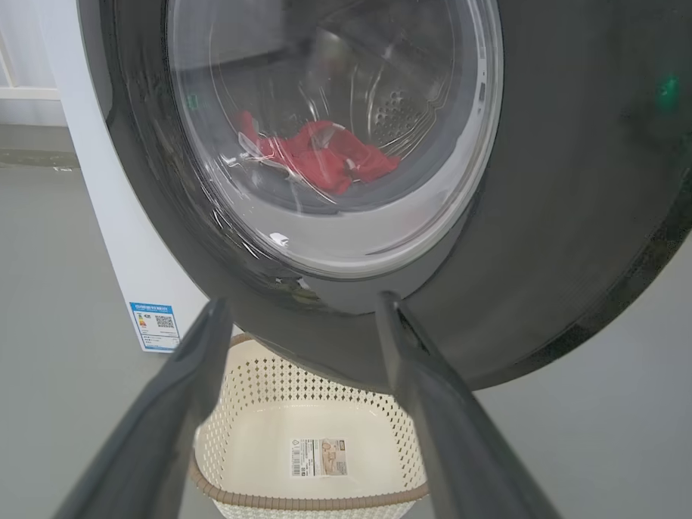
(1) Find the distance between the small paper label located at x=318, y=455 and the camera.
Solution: approximately 49.5 cm
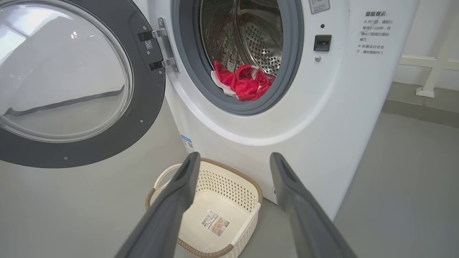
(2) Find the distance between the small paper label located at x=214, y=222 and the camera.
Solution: approximately 50.4 cm
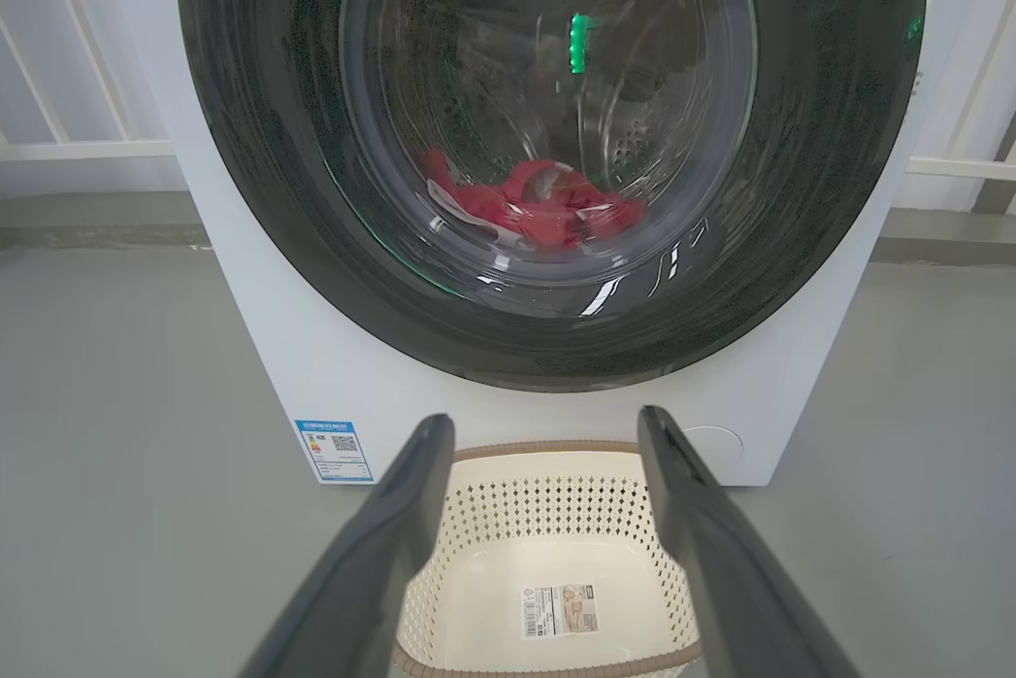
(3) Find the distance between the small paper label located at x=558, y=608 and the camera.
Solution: approximately 47.8 cm
